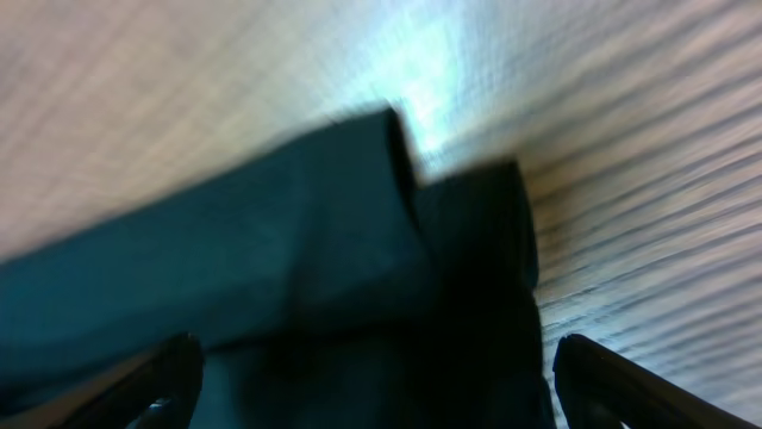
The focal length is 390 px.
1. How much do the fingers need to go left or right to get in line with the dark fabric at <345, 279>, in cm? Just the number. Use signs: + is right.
-1.1
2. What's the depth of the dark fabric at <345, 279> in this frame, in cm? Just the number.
13.7
